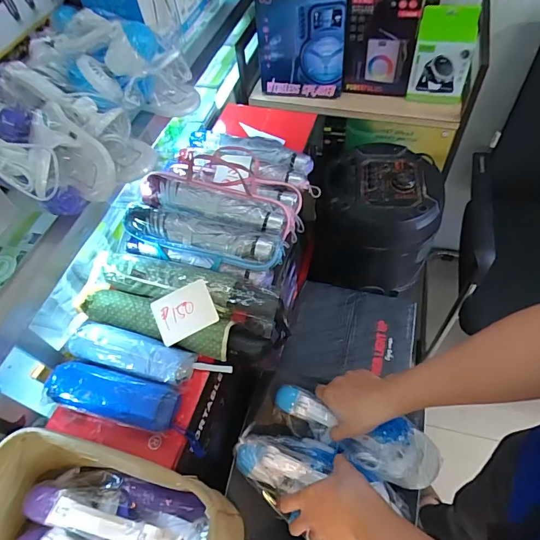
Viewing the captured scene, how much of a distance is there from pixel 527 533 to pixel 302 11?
917 mm

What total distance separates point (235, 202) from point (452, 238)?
1.224 m

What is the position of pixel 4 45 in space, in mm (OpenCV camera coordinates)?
(-431, -364, 649)

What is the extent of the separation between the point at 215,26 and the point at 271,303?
3.227ft

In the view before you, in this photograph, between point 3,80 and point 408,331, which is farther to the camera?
point 408,331

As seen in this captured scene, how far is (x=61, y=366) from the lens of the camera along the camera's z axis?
552 mm

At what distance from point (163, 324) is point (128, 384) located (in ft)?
0.294

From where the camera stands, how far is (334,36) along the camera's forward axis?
0.835m

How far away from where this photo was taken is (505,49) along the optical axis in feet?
3.222

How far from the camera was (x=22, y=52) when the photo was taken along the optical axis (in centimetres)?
67.0

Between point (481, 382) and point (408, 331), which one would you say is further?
point (408, 331)

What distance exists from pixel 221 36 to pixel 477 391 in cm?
119.1

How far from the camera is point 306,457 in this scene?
0.593 metres

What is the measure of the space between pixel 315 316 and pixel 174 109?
1.709ft

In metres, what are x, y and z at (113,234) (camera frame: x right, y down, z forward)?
(-0.308, -0.070, 0.790)

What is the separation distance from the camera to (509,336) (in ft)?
1.370

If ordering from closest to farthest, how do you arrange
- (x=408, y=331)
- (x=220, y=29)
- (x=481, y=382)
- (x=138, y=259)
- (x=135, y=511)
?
1. (x=481, y=382)
2. (x=135, y=511)
3. (x=138, y=259)
4. (x=408, y=331)
5. (x=220, y=29)

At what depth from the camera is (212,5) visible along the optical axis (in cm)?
105.9

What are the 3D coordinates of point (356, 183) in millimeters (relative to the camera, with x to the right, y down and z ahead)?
(189, -189, 870)

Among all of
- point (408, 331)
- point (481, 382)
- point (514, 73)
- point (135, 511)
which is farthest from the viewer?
point (514, 73)

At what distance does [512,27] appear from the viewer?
3.139ft

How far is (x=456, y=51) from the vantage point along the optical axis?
2.663 feet

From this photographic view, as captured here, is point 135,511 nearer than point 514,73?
Yes
